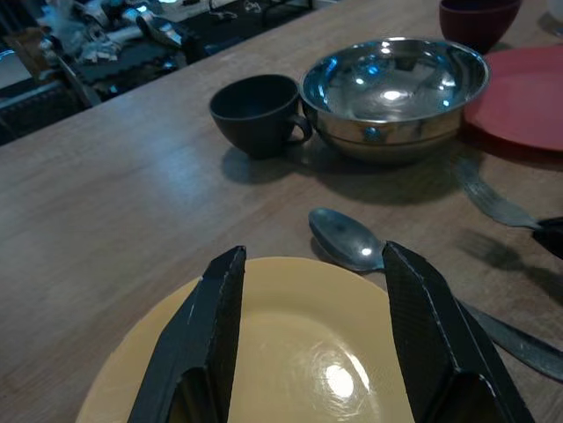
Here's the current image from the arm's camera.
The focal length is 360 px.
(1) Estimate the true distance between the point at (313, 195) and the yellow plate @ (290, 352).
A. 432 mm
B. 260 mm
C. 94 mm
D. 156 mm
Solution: D.
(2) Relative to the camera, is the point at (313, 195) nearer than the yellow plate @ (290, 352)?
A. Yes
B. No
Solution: B.
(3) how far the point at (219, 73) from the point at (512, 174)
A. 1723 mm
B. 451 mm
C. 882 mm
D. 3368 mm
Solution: B.
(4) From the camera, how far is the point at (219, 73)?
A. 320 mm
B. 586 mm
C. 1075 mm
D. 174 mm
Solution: B.
